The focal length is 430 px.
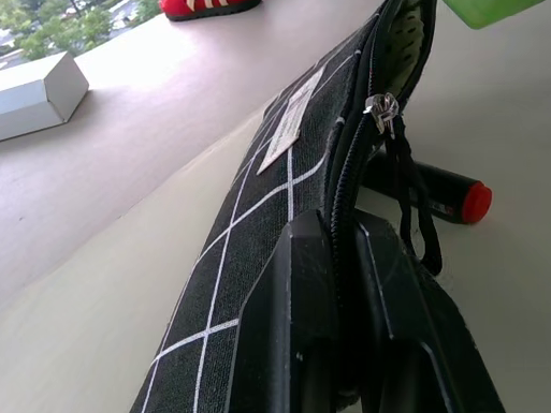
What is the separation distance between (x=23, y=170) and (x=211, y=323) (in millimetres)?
281

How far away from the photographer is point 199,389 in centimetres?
12.0

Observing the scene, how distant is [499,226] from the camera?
0.577 ft

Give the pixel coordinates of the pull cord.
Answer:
(411, 206)

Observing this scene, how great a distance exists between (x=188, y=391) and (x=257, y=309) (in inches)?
2.76

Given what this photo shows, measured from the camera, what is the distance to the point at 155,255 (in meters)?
0.221

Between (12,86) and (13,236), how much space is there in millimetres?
168

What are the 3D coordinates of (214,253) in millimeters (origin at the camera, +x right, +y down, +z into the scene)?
(-23, 18, 161)

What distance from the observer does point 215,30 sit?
1.566ft

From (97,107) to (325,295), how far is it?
39.0 centimetres

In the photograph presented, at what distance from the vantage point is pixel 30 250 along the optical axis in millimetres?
254

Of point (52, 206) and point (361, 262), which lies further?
point (52, 206)

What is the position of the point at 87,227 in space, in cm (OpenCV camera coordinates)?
(-11.1, 1.3, 25.7)

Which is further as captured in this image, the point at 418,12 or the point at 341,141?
the point at 418,12

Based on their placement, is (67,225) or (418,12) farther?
(67,225)

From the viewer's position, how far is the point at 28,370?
0.618 feet

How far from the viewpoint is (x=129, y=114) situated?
0.366 m

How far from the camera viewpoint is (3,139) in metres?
0.390
